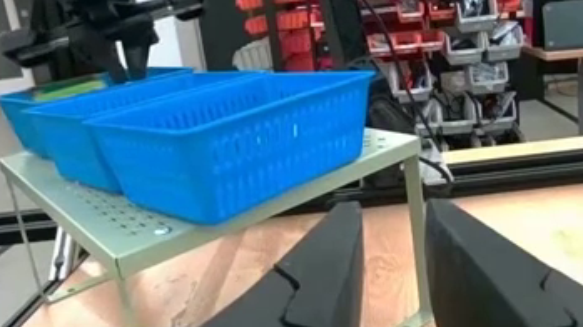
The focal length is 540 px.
Input: Give an estimate of the distance between pixel (269, 42) and pixel (60, 82). Report lengths in inches.
Output: 85.1 in
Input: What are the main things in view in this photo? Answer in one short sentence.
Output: There are plastic baskets on a perforated metal stand, a wooden surface, dark gripper fingers, part of a black robot arm, and storage bins in the background.
Input: How far away from the viewer does the pale green perforated metal stand located at (144, 232) sit (inches)?
Output: 11.9 in
Input: Estimate, in the real 3D scene, the distance from pixel (334, 316) to the pale green perforated metal stand located at (144, 232). Report lengths in inches.
Output: 10.0 in
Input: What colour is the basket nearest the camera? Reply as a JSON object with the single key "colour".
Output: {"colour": "blue"}
Input: Quick one: depth of pixel (269, 42) (inches)?
Output: 102.9 in
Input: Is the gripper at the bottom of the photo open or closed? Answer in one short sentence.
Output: The gripper is open, with a gap between its two fingers.
